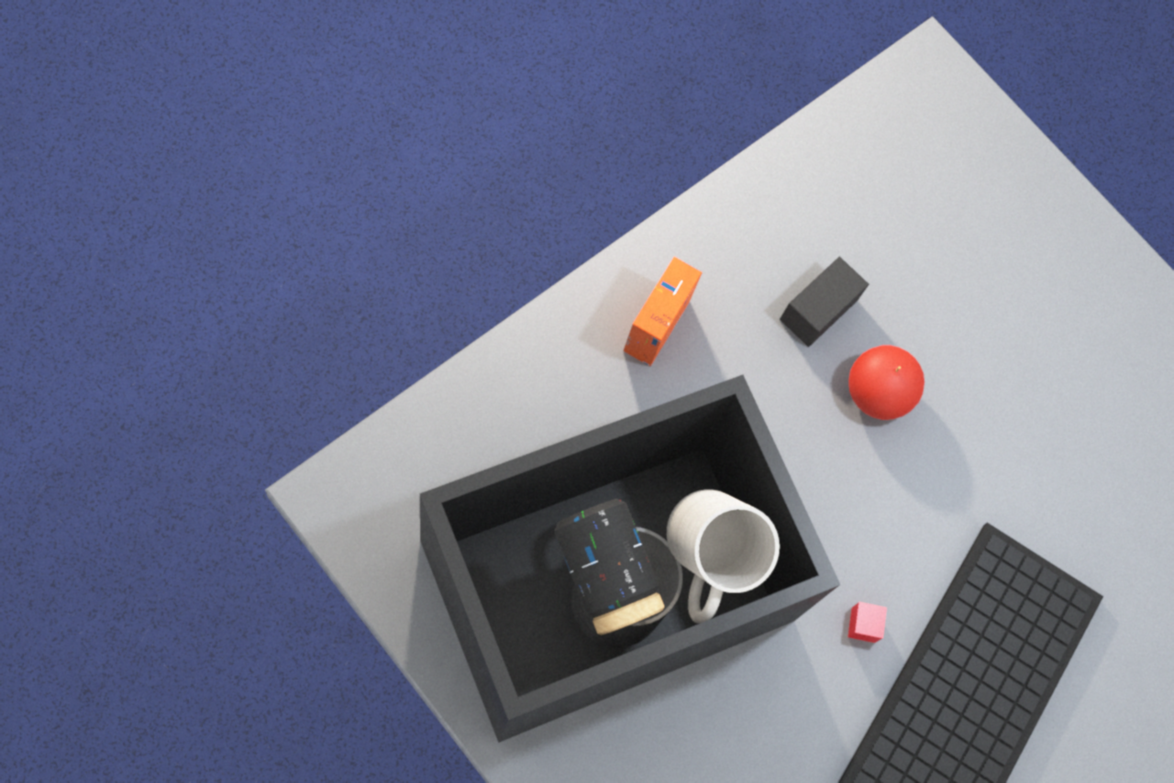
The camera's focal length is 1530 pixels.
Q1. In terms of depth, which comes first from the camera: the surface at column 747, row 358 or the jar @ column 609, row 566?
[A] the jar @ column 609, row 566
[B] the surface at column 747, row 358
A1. [A]

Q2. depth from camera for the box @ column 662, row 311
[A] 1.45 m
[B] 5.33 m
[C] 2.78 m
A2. [A]

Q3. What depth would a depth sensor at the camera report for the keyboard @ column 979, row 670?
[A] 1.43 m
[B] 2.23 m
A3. [A]

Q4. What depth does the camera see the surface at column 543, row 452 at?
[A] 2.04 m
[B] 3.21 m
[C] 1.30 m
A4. [C]

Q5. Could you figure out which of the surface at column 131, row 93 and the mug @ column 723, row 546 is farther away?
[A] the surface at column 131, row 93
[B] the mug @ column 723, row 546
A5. [A]

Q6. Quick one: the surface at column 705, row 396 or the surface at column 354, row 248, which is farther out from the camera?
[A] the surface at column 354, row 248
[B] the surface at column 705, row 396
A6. [A]

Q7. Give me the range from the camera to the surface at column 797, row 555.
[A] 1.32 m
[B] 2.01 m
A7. [A]

